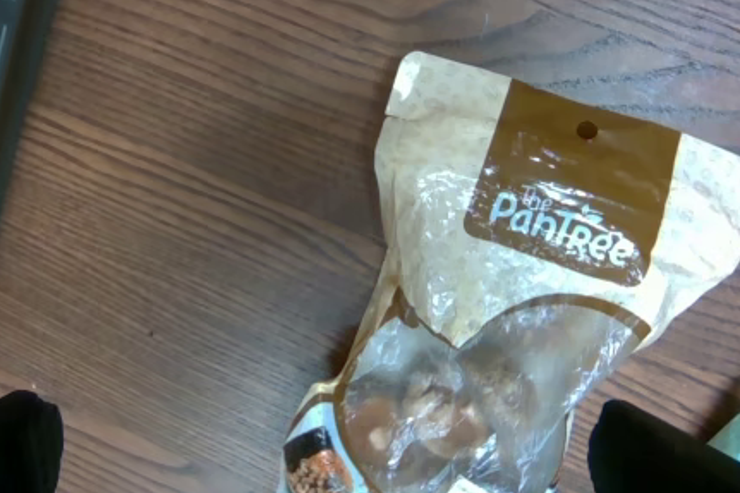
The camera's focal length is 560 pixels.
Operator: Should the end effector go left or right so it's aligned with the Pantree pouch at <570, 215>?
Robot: Right
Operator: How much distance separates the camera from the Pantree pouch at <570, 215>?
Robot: 212 mm
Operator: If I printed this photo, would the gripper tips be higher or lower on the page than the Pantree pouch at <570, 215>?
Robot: Lower
